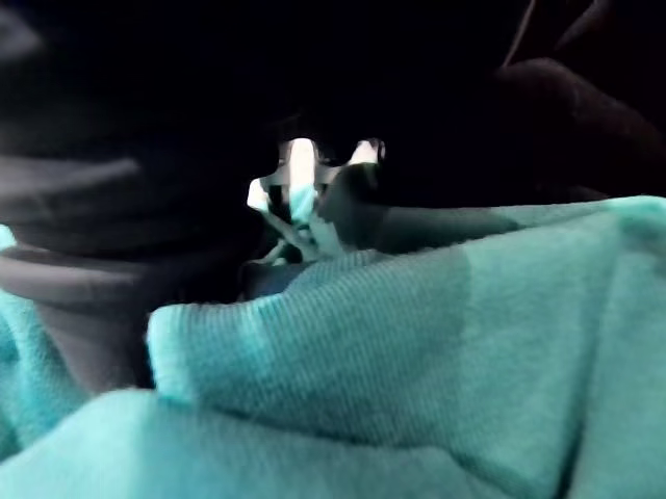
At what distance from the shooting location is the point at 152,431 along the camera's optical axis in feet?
0.110

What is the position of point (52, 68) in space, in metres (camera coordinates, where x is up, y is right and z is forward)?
(0.025, -0.035, 0.040)

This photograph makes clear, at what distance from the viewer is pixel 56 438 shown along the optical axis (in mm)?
36

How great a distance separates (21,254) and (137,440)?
0.054 metres

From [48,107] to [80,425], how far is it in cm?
3.9

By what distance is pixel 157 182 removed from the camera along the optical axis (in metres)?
0.057

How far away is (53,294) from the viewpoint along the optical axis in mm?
59

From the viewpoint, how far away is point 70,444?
0.034m

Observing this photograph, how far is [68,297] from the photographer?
60 millimetres

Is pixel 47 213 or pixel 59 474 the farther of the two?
pixel 47 213

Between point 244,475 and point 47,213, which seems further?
point 47,213

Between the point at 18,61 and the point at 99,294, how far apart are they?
40 mm

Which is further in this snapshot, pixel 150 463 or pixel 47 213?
pixel 47 213

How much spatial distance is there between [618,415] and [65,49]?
0.085m

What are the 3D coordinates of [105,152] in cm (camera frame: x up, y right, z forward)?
(2.0, -3.9, 5.6)

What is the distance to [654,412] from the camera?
34 millimetres

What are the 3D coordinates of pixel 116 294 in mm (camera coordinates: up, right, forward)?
(-6, -41, 62)

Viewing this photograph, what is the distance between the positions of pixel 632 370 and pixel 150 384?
8.0 centimetres

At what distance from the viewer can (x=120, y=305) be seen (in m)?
0.062

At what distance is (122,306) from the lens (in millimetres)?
63
